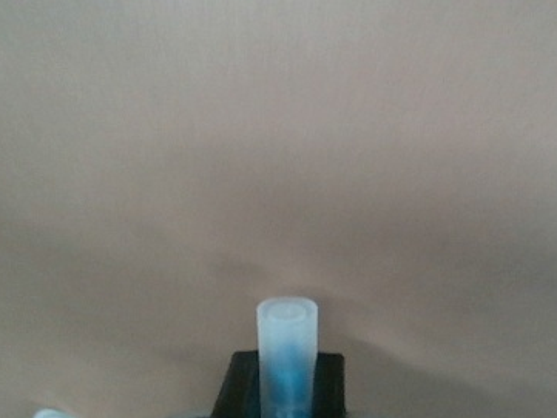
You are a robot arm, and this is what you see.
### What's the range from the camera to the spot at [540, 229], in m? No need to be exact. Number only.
0.17

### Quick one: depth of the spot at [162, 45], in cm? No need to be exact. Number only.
17

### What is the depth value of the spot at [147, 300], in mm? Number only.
187

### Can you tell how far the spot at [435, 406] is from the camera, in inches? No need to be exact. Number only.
7

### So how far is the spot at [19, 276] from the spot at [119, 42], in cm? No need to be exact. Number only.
8

